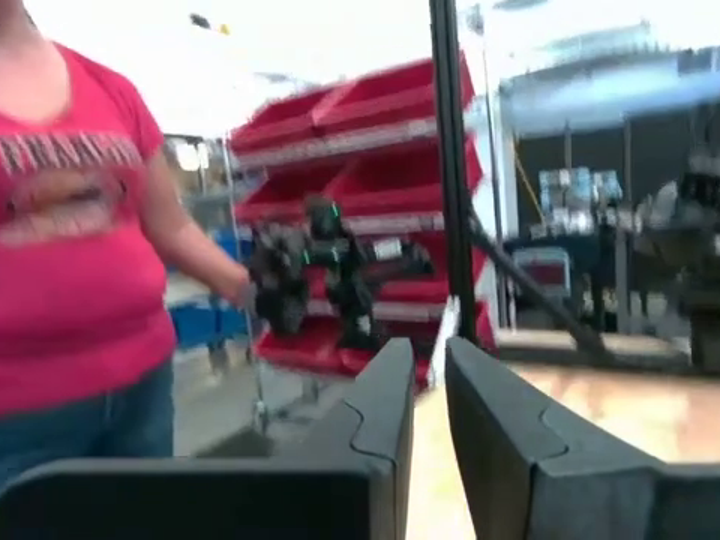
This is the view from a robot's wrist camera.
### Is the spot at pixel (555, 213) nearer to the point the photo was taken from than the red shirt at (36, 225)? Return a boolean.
False

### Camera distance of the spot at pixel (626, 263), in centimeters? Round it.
Roughly 260 centimeters.

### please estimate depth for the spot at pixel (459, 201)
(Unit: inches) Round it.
Depth: 31 inches.

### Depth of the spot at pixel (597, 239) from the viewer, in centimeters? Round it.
Estimated at 254 centimeters.

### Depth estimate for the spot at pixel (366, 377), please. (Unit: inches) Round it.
About 3 inches from the camera.

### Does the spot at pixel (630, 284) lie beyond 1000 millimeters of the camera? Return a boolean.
True

